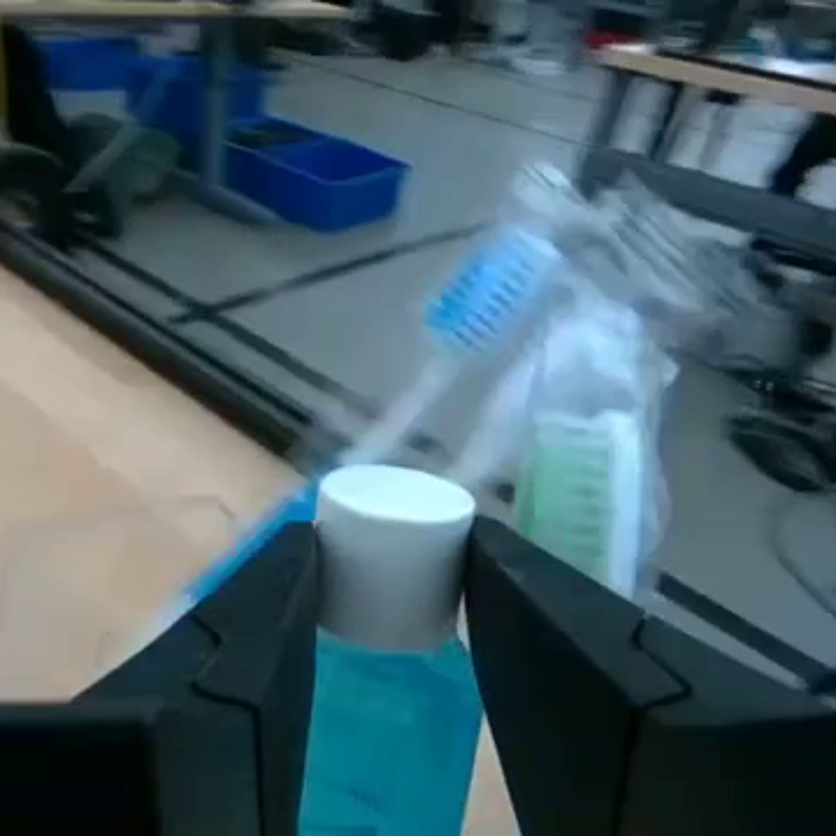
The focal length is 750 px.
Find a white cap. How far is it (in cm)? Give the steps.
Position in the image: (395, 514)
Endpoints: (372, 647), (401, 471)
Apparent size = sqrt((401 - 372)^2 + (647 - 471)^2) = 178 px
True size ≈ 2.5 cm
Depth = focal length * true size / apparent size = 750 * 2.5 / 178 = 10.5 cm
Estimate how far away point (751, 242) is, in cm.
235.8
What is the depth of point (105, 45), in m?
3.25
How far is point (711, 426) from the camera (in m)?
2.08
